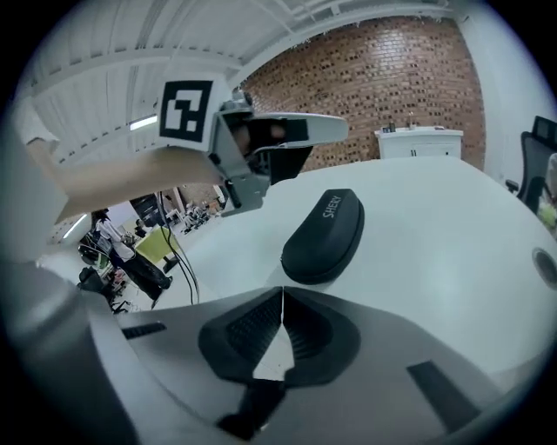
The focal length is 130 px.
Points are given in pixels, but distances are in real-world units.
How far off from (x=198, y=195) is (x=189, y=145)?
217.84 inches

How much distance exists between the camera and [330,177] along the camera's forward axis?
434 mm

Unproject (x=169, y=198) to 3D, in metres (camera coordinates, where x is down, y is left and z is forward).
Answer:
(-1.340, 6.197, 6.034)

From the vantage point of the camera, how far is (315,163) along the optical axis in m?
1.989

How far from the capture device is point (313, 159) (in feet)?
6.428

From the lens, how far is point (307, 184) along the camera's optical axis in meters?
0.460

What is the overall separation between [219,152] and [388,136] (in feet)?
5.378

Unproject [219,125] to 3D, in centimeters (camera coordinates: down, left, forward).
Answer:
(-8.4, 5.2, 9.3)

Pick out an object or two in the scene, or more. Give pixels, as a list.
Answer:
- glasses case (324, 236)

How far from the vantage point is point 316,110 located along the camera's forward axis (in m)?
1.478

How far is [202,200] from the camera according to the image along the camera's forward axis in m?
4.638

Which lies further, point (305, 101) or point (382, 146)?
point (305, 101)

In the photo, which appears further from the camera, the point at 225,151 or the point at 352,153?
the point at 352,153

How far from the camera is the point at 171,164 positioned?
10.3 cm

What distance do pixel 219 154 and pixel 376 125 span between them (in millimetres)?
2073

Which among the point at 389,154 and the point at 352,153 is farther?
the point at 352,153

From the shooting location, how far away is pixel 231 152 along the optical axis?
103mm

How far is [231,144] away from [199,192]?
532.3cm
